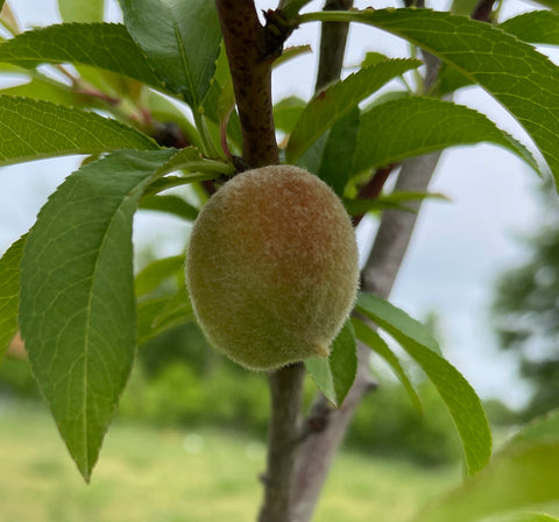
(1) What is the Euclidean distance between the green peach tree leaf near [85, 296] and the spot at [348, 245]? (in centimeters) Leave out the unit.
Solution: 6.2
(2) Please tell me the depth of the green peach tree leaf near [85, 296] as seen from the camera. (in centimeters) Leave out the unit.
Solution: 19.2
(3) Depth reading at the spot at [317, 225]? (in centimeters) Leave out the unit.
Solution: 21.8
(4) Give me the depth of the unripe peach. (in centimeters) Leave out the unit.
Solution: 21.0
